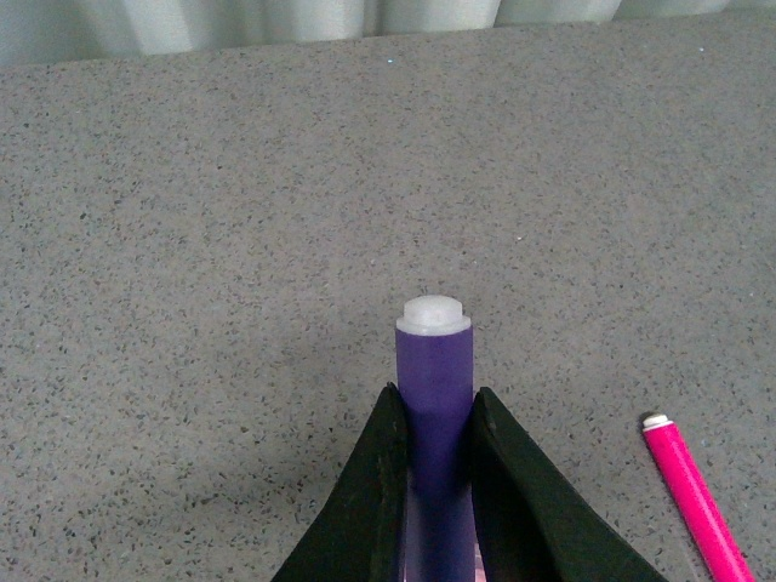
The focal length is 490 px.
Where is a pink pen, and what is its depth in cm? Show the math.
Pixel: (699, 509)
Edge pixels: (679, 510), (710, 494)
Span in the image = √((710 − 679)² + (510 − 494)²) = 35 px
Physical span ≈ 1.6 cm
Depth = focal length × physical span ÷ span in the image = 490 × 1.6 ÷ 35 = 22.4 cm
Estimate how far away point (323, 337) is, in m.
0.250
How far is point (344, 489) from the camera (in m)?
0.070
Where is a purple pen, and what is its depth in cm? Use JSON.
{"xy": [434, 338], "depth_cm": 8.8}
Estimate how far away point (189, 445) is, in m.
0.216
